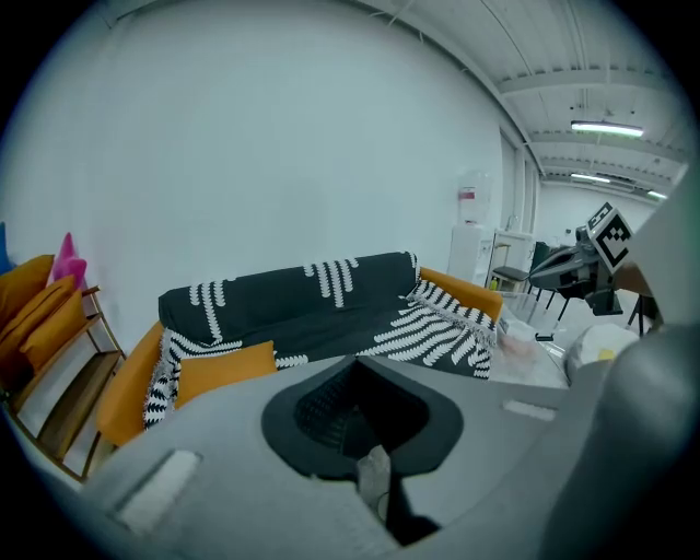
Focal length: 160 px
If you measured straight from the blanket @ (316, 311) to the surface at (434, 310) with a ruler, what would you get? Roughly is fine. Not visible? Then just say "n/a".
641 mm
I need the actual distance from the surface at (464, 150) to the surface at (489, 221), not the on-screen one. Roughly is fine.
720 mm
